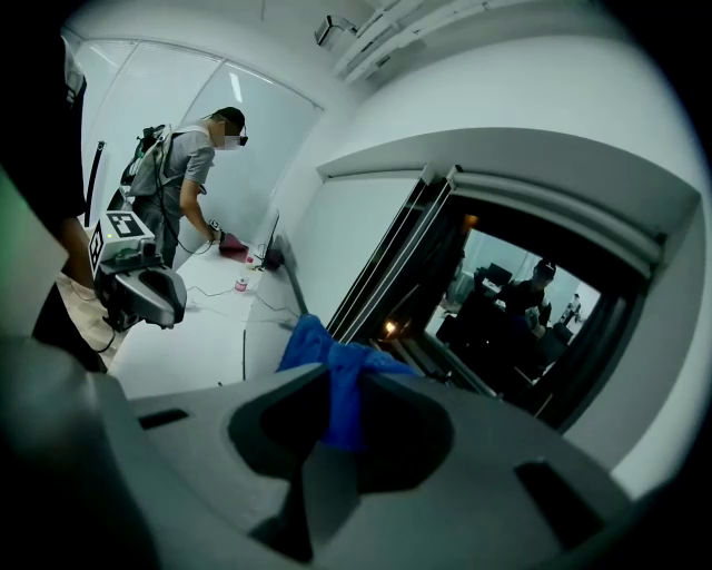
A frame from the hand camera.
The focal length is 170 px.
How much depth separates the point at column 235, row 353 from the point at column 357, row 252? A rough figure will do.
approximately 0.3 m
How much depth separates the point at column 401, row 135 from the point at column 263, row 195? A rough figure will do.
approximately 0.9 m
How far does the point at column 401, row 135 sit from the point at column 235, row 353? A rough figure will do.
approximately 1.1 m
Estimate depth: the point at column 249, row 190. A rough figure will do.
approximately 1.4 m
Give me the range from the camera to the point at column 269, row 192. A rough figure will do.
approximately 1.5 m
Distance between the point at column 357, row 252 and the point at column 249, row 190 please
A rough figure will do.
approximately 1.4 m
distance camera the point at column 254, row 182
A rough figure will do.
approximately 1.4 m
